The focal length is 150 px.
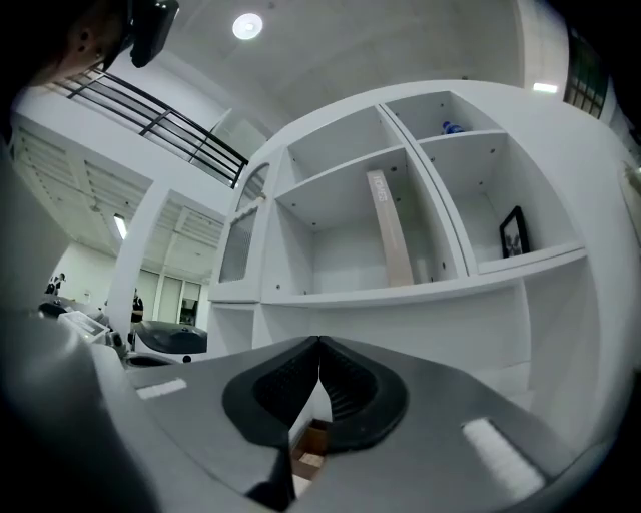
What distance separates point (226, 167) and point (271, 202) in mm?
2393

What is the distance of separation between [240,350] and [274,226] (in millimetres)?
501

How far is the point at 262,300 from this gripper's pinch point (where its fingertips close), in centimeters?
27.5

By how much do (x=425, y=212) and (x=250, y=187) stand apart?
2.080 ft

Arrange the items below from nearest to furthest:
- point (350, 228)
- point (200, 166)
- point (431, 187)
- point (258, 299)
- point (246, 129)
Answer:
1. point (431, 187)
2. point (258, 299)
3. point (350, 228)
4. point (200, 166)
5. point (246, 129)

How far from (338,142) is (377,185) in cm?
40.7

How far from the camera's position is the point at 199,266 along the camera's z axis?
3.82 metres

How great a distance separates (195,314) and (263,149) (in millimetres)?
6514

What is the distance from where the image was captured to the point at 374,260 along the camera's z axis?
1.575ft

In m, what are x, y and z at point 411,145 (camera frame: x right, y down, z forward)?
(0.211, -0.263, 0.276)

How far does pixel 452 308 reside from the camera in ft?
1.09

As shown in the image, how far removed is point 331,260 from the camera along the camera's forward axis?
1.838ft

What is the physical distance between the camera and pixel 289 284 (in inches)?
17.69

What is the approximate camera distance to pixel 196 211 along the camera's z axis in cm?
154.9

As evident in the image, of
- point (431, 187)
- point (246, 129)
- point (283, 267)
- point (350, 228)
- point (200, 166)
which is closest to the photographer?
point (431, 187)

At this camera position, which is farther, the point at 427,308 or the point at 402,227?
the point at 402,227

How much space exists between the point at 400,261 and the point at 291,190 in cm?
35.8

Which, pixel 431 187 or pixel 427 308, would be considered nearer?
pixel 431 187

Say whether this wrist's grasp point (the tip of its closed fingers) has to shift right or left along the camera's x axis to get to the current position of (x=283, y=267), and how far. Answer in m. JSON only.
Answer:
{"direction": "left", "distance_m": 0.102}

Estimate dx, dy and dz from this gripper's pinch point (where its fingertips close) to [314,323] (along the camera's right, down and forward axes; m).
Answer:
(-0.015, 0.185, 0.421)

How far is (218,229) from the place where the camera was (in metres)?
2.21

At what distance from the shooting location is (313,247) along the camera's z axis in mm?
609

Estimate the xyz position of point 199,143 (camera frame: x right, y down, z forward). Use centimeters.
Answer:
(-192.5, -181.6, 168.0)

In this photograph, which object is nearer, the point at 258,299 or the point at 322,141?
the point at 258,299

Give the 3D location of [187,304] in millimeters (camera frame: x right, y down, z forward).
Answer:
(-5370, 1866, 4821)

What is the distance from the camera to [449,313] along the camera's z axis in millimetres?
334

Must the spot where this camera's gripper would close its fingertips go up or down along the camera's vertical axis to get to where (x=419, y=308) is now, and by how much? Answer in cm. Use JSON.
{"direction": "down", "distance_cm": 9.2}
